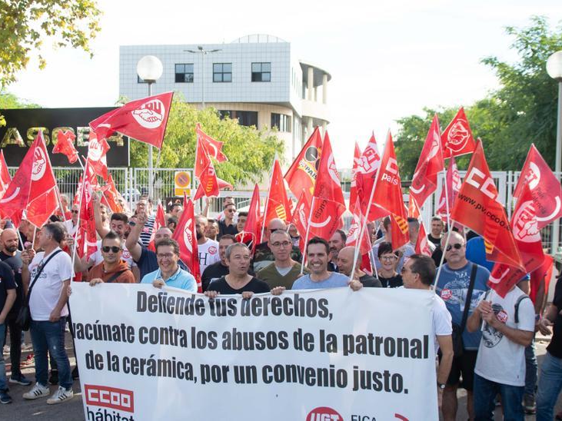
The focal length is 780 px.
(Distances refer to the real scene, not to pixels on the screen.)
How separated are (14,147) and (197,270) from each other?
16.0m

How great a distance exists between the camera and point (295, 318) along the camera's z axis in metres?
5.82

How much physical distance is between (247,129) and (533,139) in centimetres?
2526

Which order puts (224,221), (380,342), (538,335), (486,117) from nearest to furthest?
(380,342), (538,335), (224,221), (486,117)

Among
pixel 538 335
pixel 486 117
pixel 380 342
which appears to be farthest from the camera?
pixel 486 117

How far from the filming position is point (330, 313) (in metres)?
5.73

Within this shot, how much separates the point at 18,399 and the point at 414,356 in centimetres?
439

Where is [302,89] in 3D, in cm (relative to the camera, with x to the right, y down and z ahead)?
(212, -1213, 7893)

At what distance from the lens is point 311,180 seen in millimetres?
10988

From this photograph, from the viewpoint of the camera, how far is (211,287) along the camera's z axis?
6539 millimetres

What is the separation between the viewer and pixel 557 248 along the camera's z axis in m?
15.3

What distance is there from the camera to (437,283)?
6.56 meters

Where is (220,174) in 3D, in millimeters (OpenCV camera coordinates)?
(-3300, -1937, 42407)

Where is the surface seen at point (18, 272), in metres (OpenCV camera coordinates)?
(-2.92, 0.69, 8.58)

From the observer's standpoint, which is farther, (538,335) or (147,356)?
(538,335)

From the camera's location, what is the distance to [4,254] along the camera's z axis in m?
8.52

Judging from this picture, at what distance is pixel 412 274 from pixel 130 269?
3.34 metres

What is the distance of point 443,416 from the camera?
6648 millimetres

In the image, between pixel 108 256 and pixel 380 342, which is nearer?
pixel 380 342

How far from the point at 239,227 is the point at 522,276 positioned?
10.0 meters

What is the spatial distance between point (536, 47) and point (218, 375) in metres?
22.5

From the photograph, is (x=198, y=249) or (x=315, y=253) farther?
(x=198, y=249)

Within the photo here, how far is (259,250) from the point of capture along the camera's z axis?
9.99 m
